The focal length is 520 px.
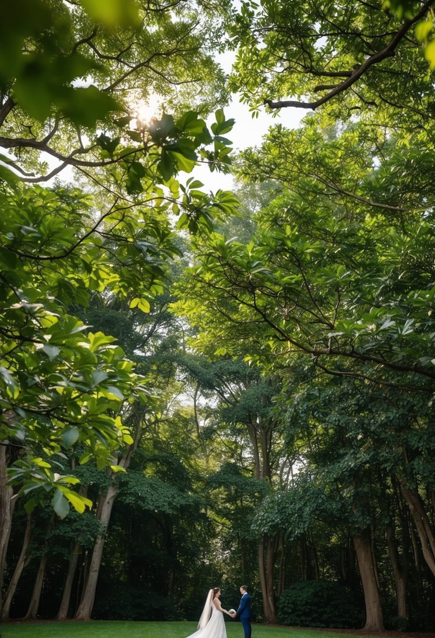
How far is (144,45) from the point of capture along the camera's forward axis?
256 inches

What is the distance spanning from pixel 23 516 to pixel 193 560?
887cm

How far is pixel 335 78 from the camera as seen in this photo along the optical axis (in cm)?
603

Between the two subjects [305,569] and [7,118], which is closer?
[7,118]

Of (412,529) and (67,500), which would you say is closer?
(67,500)

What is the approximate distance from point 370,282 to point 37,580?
16823 millimetres

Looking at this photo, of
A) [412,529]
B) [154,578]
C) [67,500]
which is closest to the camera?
[67,500]

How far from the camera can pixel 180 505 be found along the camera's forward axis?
1940 cm

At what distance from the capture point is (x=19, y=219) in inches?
101

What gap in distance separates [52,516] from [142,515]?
20.8ft

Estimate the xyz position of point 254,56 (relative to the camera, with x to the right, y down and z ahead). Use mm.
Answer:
(387, -2754, 5538)

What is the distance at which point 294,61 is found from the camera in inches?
208

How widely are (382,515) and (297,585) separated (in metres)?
6.96

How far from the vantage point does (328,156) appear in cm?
665

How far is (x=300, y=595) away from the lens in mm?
18109

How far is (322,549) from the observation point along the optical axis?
22.5 m

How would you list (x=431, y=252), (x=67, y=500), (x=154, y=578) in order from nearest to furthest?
(x=67, y=500) < (x=431, y=252) < (x=154, y=578)

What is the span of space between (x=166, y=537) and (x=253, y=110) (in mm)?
20536

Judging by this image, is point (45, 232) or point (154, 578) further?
point (154, 578)

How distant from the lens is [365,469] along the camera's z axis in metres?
15.3

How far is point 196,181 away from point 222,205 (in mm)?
203

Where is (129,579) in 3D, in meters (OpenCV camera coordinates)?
(-3.63, 10.77, 21.30)

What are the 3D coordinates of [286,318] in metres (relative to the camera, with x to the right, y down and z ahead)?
(0.62, -0.01, 4.70)
